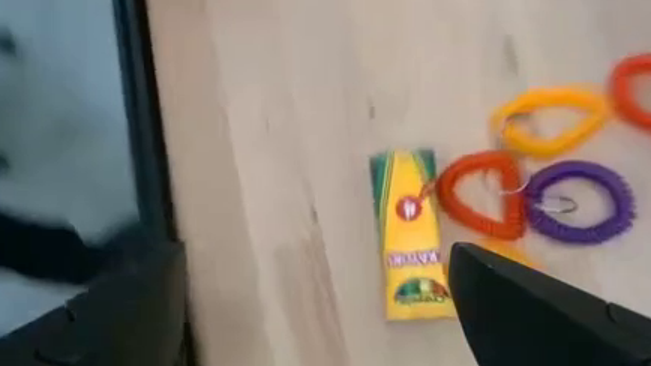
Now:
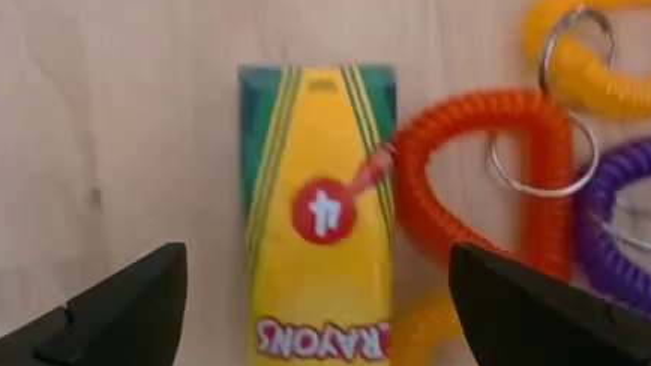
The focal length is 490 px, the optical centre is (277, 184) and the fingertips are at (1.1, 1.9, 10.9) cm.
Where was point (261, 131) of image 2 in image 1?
[380, 180]
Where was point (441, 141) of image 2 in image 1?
[459, 175]
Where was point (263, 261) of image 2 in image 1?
[386, 229]
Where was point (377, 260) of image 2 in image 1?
[432, 225]
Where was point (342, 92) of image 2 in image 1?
[412, 161]
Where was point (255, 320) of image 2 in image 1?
[386, 252]
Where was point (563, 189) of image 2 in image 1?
[516, 190]
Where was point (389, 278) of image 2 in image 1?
[437, 231]
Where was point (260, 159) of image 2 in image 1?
[381, 191]
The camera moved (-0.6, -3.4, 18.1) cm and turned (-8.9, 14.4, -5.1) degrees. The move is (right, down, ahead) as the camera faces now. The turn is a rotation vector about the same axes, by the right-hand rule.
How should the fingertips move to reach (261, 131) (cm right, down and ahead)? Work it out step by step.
Match in image 1: (380, 180)
Lens distortion: small
With the camera's turn undone = (380, 180) rotated by (8.9, -14.4, 5.1) degrees = (259, 107)
Parallax in y = 107 - 131 = -24 px
Pixels from centre = 107 - 184 = -77 px
Depth = (focal length × move down - pixels from centre × move ahead) / parallax = (490 × (-3.4) - (-77) × 18.1) / (-24) = (-1666 - (-1393.7)) / (-24) = -272.3 / (-24) = 11.3 cm
Right of the camera = (x - centre x) × depth / focal length = (261 - 277) × 11.3 / 490 = -0.4 cm
Down from the camera = (y - centre y) × depth / focal length = (131 - 184) × 11.3 / 490 = -1.2 cm
From the fingertips = (right, down, depth) - fingertips = (-0.4, -1.2, 11.3) - (1.1, 1.9, 10.9) = (-1.5, -3.1, 0.4) cm
Would closing now pinch that exact spot? no
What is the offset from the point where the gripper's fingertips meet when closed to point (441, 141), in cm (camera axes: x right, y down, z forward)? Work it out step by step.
Match in image 1: (459, 175)
Lens distortion: small
With the camera's turn undone = (459, 175) rotated by (8.9, -14.4, 5.1) degrees = (333, 111)
Parallax in x = 333 - 441 = -108 px
Pixels from centre = 333 - 277 = 56 px
Depth = (focal length × move right - pixels from centre × move ahead) / parallax = (490 × (-0.6) - 56 × 18.1) / (-108) = (-294 - 1013.6) / (-108) = -1307.6 / (-108) = 12.1 cm
Right of the camera = (x - centre x) × depth / focal length = (441 - 277) × 12.1 / 490 = 4.0 cm
Down from the camera = (y - centre y) × depth / focal length = (141 - 184) × 12.1 / 490 = -1.1 cm
From the fingertips = (right, down, depth) - fingertips = (4.0, -1.1, 12.1) - (1.1, 1.9, 10.9) = (2.9, -3.0, 1.2) cm
Would closing now pinch that exact spot? no
